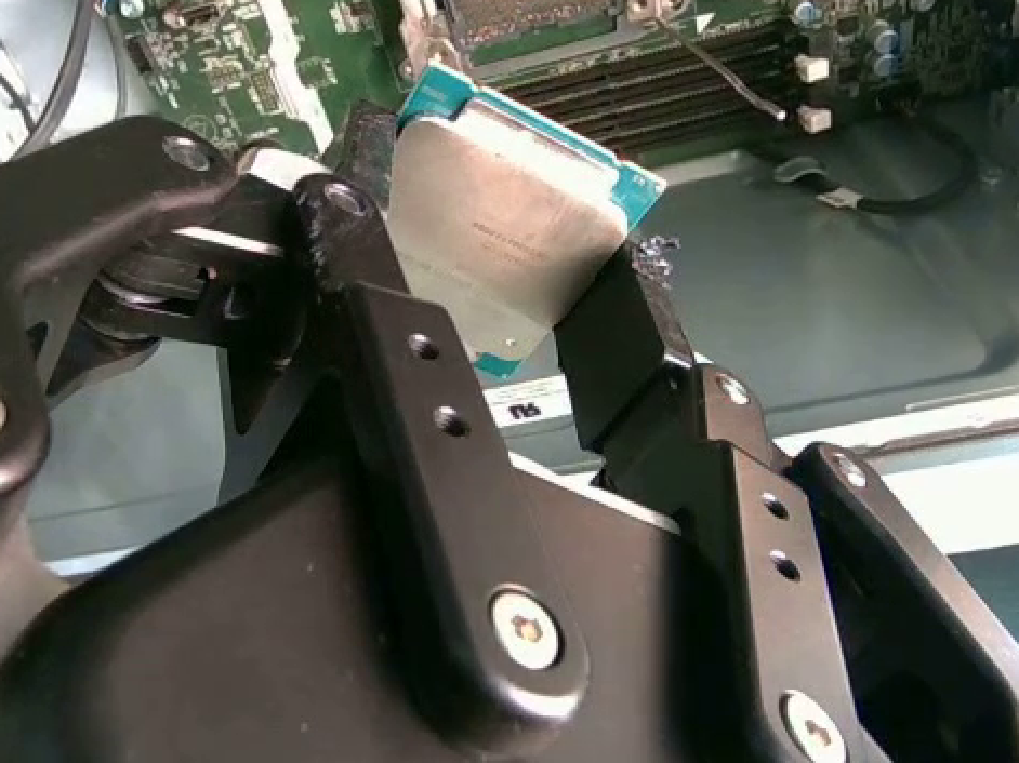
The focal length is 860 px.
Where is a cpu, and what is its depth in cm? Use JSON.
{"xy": [518, 232], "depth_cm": 14.4}
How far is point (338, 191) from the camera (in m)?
0.12
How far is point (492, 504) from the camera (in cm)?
7.3
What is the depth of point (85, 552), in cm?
24.4
